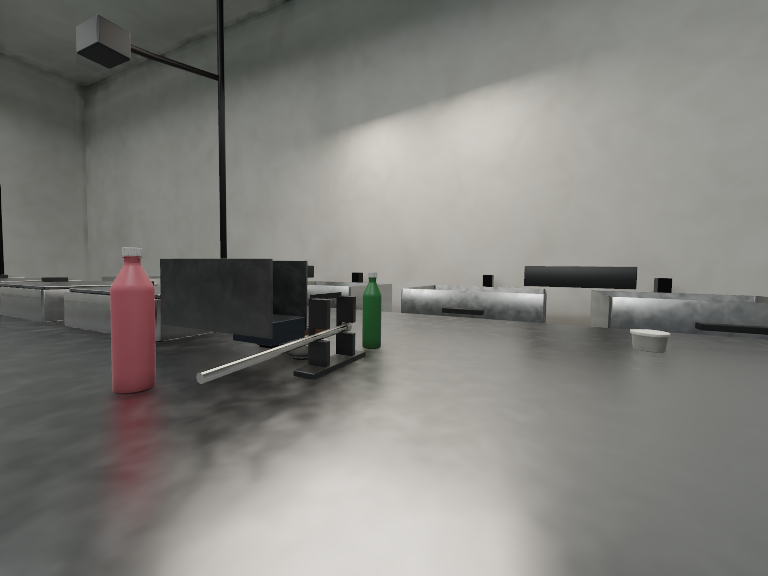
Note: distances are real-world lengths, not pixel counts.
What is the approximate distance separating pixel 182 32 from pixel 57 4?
127.9 centimetres

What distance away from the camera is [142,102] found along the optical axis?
5051 mm

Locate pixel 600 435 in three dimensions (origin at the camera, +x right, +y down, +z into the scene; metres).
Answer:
(0.328, 0.223, 0.509)

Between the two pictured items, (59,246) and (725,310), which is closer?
(725,310)

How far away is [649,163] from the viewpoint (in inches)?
97.83

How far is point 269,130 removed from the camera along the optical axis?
13.190ft

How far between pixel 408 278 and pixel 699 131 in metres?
2.414

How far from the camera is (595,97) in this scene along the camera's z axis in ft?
8.572

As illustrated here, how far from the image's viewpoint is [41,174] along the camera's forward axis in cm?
528.3

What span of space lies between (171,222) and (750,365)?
578.9cm

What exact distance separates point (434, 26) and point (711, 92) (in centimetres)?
224.3

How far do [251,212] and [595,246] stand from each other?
3.709 metres

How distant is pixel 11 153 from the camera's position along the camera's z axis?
4980 mm

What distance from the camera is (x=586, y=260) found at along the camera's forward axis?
2678 mm

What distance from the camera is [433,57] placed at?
3143 mm

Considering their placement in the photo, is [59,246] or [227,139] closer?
[227,139]

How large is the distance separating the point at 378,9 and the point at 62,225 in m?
5.933

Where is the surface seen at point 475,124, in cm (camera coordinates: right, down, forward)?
(81.7, -146.0, 300.4)

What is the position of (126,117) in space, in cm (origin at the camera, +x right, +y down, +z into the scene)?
(-400.9, -265.4, 523.8)

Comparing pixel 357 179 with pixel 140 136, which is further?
pixel 140 136

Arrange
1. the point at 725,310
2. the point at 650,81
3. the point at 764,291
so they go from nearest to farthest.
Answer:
the point at 725,310, the point at 764,291, the point at 650,81

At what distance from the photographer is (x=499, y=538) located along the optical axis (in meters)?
0.308

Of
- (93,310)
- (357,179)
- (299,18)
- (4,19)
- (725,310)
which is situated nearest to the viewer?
(93,310)
